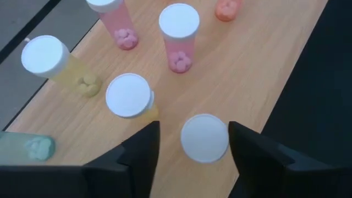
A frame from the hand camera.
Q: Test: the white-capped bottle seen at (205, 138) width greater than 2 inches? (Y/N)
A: N
